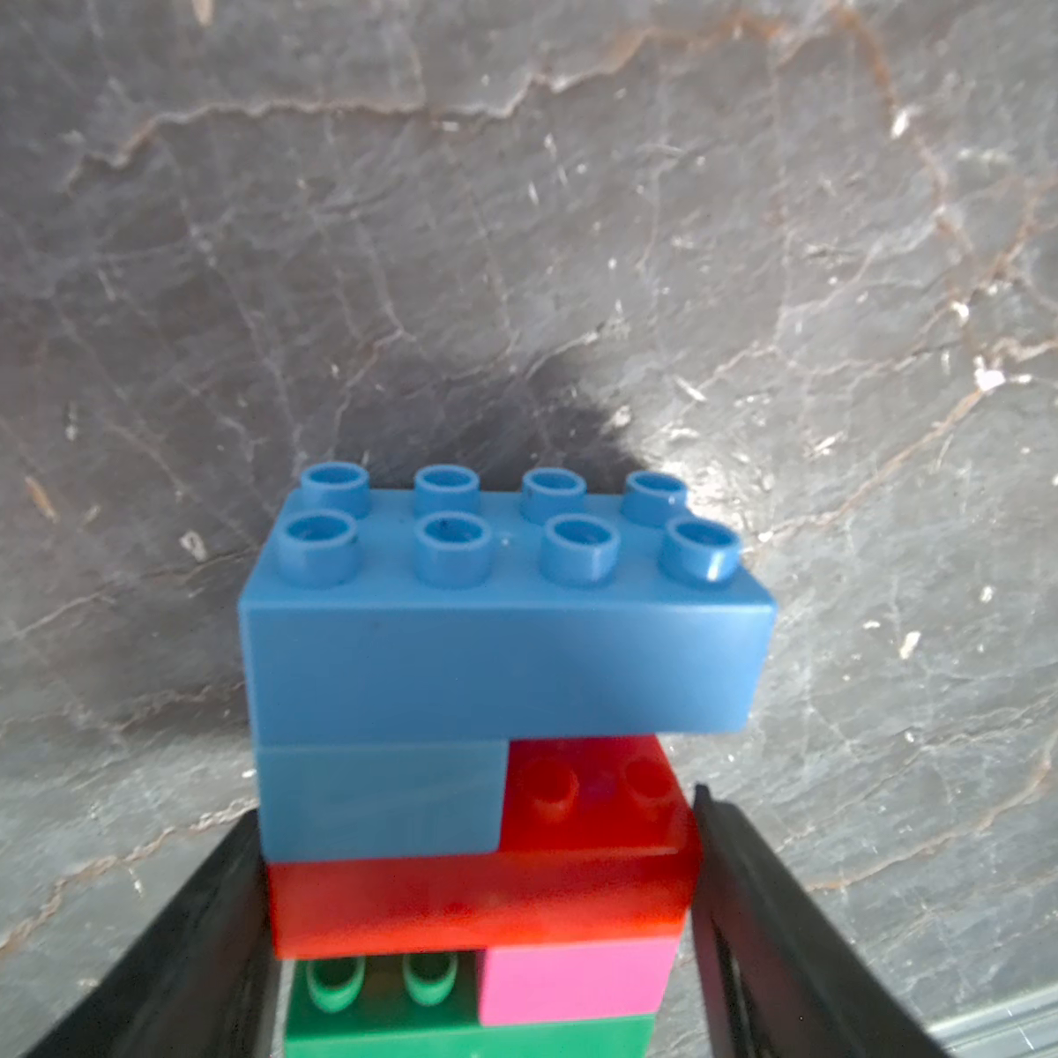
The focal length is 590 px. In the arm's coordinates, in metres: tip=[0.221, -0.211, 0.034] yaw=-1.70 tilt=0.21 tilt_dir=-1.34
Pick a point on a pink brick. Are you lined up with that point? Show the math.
Pink brick: at (603, 979)
Spot straight below the gripper: (480, 850)
Offset right in the picture ~ 0.017 m
Offset up in the picture ~ -0.013 m
Picture right, in the arm's axes = (cos(yaw), sin(yaw)) = (cos(-1.70), sin(-1.70)) = (-0.129, -0.992)
Picture up, in the arm's axes = (-sin(yaw), cos(yaw)) = (0.992, -0.129)
Move = offset right * picture right + offset up * picture up = 0.017 * (-0.129, -0.992) + (-0.013) * (0.992, -0.129) = (-0.015, -0.015) m
Goal = tip + move = (0.221, -0.211) + (-0.015, -0.015) = (0.206, -0.226) m
Distance to move = sqrt((-0.015)**2 + (-0.015)**2) = 0.021 m
Lined up (within 0.02 m)? 0.021 >= 0.02, so no
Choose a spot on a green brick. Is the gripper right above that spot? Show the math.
Green brick: at (385, 1026)
Spot straight below the gripper: (480, 850)
Offset right in the picture ~ -0.017 m
Offset up in the picture ~ -0.016 m
Picture right, in the arm's axes = (cos(yaw), sin(yaw)) = (cos(-1.70), sin(-1.70)) = (-0.129, -0.992)
Picture up, in the arm's axes = (-sin(yaw), cos(yaw)) = (0.992, -0.129)
Move = offset right * picture right + offset up * picture up = -0.017 * (-0.129, -0.992) + (-0.016) * (0.992, -0.129) = (-0.014, 0.019) m
Goal = tip + move = (0.221, -0.211) + (-0.014, 0.019) = (0.207, -0.192) m
Distance to move = sqrt((-0.014)**2 + 0.019**2) = 0.024 m
Lined up (within 0.02 m)? 0.024 >= 0.02, so no
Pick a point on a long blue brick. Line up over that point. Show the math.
Long blue brick: at (544, 651)
Spot straight below the gripper: (480, 850)
Offset right in the picture ~ 0.005 m
Offset up in the picture ~ 0.043 m
Picture right, in the arm's axes = (cos(yaw), sin(yaw)) = (cos(-1.70), sin(-1.70)) = (-0.129, -0.992)
Picture up, in the arm's axes = (-sin(yaw), cos(yaw)) = (0.992, -0.129)
Move = offset right * picture right + offset up * picture up = 0.005 * (-0.129, -0.992) + 0.043 * (0.992, -0.129) = (0.042, -0.011) m
Goal = tip + move = (0.221, -0.211) + (0.042, -0.011) = (0.263, -0.222) m
Distance to move = sqrt(0.042**2 + (-0.011)**2) = 0.043 m
Lined up before moving (within 0.02 m)? 0.043 >= 0.02, so no
